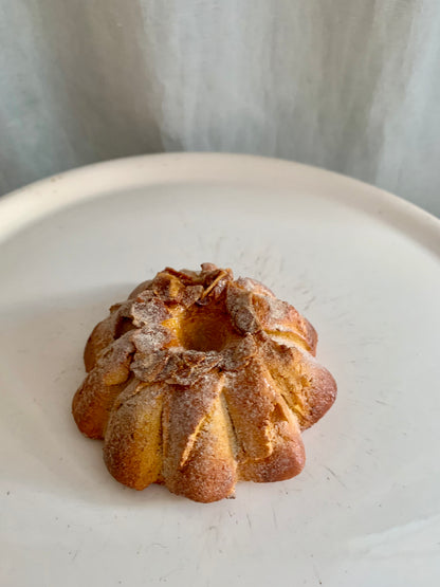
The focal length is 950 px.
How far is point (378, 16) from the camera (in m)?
0.426
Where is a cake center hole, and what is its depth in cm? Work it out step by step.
Location: (205, 329)
Edges: (179, 332), (232, 328)
Size in the image = √((232 − 179)² + (332 − 328)²) = 53 px
Real size ≈ 2.0 cm
Distance from the camera = focal length × real size / size in the image = 950 × 2.0 / 53 = 35.8 cm
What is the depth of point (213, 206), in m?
0.435
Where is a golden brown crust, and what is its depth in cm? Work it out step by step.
Location: (201, 384)
Edges: (74, 397), (330, 375)
Size in the image = √((330 − 74)² + (397 − 375)²) = 257 px
Real size ≈ 8.9 cm
Distance from the camera = focal length × real size / size in the image = 950 × 8.9 / 257 = 32.9 cm
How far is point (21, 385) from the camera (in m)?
0.359
